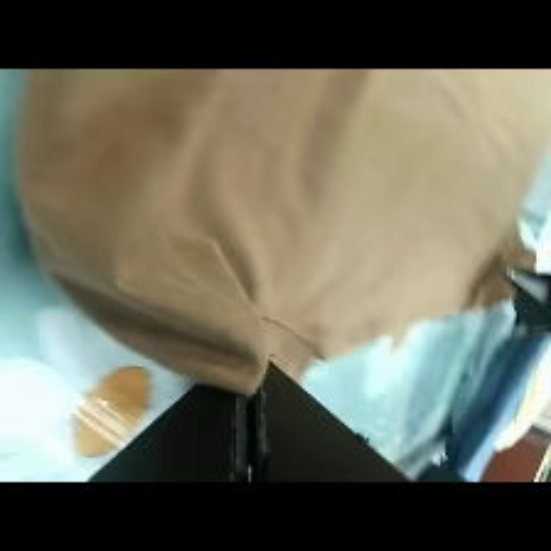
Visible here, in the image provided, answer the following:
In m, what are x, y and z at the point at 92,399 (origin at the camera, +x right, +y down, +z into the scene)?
(-0.060, 0.042, 0.214)

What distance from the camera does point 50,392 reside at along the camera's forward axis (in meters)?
0.20

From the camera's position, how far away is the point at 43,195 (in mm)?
164

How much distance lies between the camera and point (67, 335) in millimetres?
194

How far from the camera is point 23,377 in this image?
186 millimetres

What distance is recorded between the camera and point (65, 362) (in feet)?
0.65

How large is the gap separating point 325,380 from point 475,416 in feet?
1.57

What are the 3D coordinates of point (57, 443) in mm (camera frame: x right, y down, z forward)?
(-70, 56, 208)

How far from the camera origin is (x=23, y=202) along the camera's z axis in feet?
0.53

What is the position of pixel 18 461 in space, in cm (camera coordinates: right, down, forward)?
(-8.0, 5.9, 19.8)

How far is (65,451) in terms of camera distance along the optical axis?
0.696 feet

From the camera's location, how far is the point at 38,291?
0.586ft

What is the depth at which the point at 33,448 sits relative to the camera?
0.20 metres
